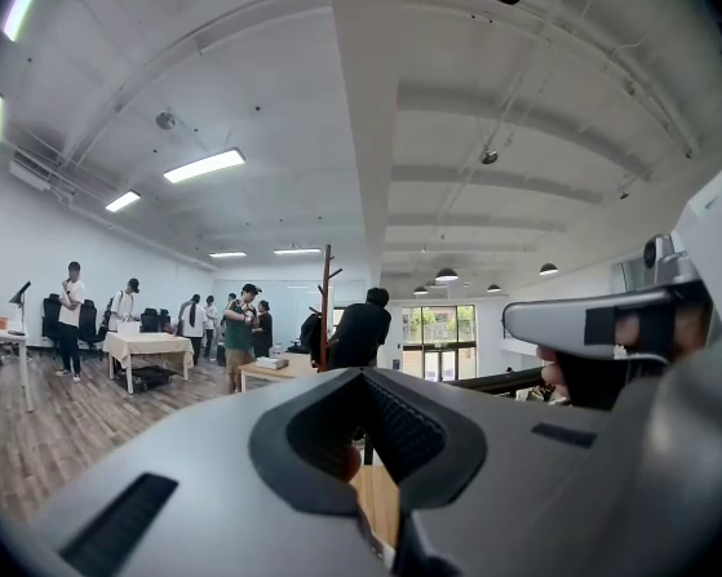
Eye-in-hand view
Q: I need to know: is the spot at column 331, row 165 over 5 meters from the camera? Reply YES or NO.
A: NO
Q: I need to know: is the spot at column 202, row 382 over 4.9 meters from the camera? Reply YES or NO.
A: NO
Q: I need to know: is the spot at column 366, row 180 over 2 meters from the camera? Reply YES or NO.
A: NO
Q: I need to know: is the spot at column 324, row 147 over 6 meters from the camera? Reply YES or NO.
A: NO
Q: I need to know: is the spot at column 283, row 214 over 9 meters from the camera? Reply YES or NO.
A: NO
